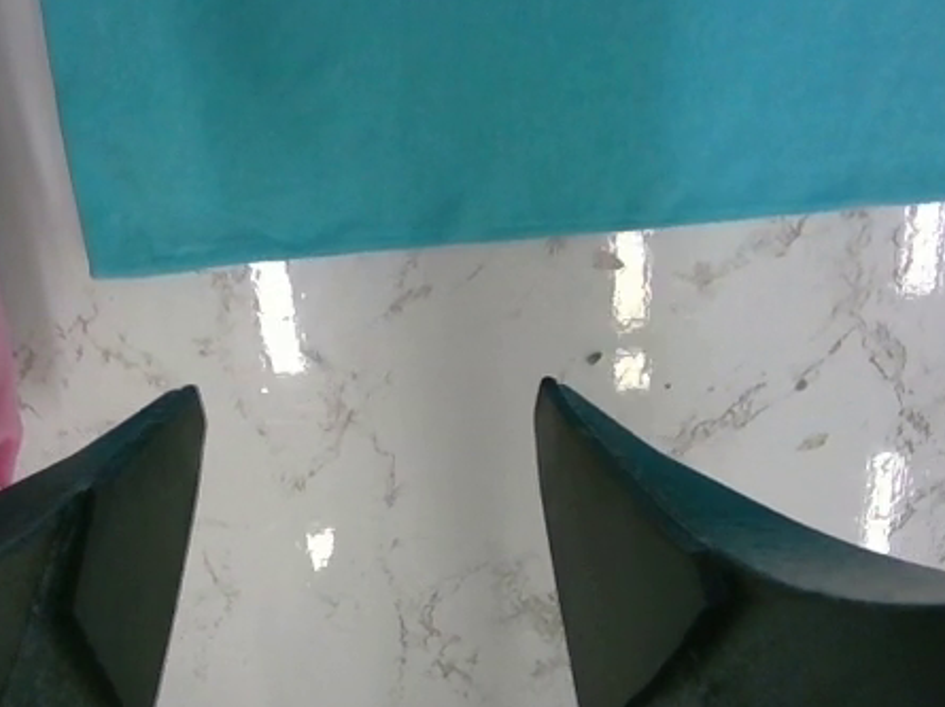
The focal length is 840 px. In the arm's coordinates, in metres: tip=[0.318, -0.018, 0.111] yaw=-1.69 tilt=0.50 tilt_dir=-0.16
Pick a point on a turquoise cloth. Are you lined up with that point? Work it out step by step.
Turquoise cloth: at (353, 18)
Spot straight below the gripper: (359, 238)
Offset right in the image ≈ -0.001 m
Offset up in the image ≈ 0.061 m
Image right, in the arm's axes = (cos(yaw), sin(yaw)) = (cos(-1.69), sin(-1.69)) = (-0.119, -0.993)
Image up, in the arm's axes = (-sin(yaw), cos(yaw)) = (0.993, -0.119)
Move = offset right × image right + offset up × image up = -0.001 × (-0.119, -0.993) + 0.061 × (0.993, -0.119) = (0.061, -0.006) m
Target = tip + move = (0.318, -0.018) + (0.061, -0.006) = (0.379, -0.024) m
Distance to move = √(0.061² + (-0.006)²) = 0.061 m
Lined up (within 0.02 m)? 0.061 ≥ 0.02, so no
